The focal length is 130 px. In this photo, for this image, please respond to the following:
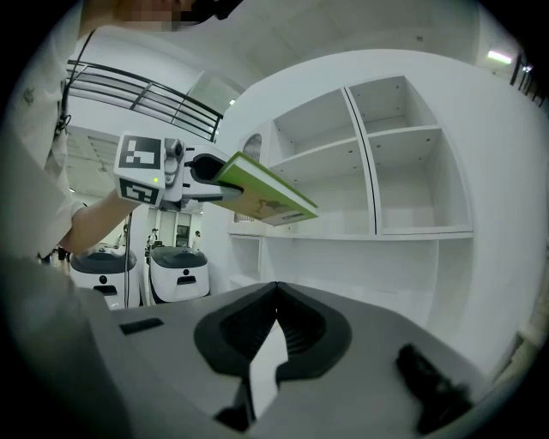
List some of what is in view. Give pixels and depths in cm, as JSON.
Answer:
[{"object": "book", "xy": [262, 195], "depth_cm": 24.5}]

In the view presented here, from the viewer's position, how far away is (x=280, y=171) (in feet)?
2.039

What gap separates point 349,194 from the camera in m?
0.566

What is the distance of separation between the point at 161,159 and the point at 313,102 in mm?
696

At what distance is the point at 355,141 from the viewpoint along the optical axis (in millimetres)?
360

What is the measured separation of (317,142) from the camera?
0.703m

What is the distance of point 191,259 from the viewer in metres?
1.023

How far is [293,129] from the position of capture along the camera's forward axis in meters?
0.690

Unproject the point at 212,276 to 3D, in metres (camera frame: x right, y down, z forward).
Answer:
(-0.744, 0.692, 1.346)

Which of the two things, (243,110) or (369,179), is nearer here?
(369,179)

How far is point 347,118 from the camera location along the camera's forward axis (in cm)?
55.1

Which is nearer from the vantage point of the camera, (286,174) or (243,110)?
(286,174)

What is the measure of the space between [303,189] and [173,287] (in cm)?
124.7

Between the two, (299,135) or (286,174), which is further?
(299,135)

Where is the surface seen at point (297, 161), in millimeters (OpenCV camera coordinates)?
(91, -239, 527)

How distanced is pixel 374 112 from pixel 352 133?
0.164m

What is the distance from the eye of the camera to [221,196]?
203mm

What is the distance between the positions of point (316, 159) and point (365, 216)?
0.331 m
